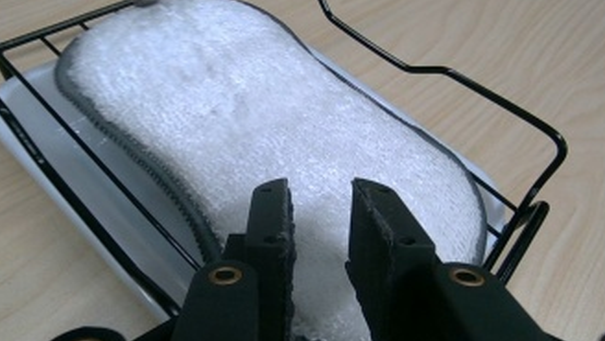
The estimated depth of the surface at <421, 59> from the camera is 0.27 m.
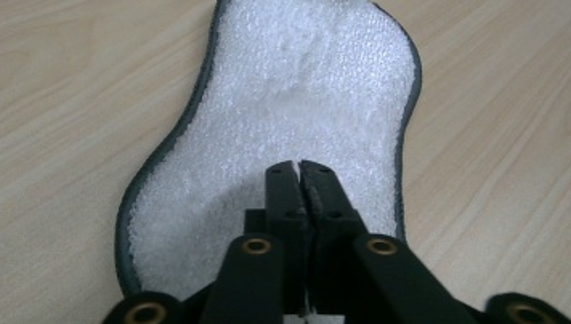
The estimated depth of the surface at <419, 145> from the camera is 0.16 m.
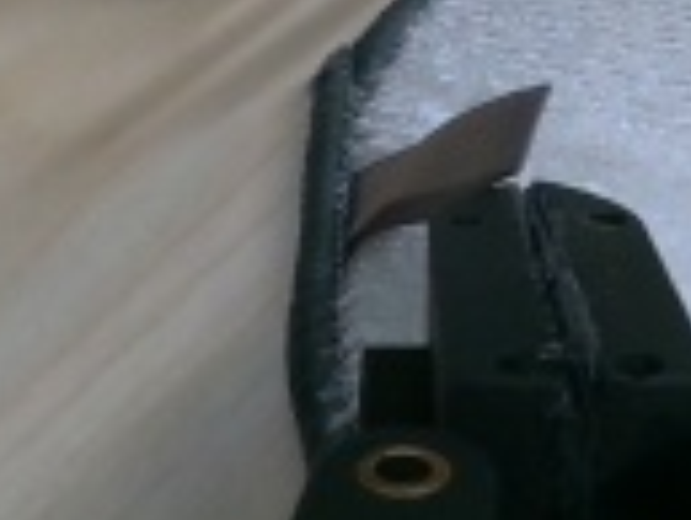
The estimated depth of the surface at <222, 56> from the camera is 0.15 m.
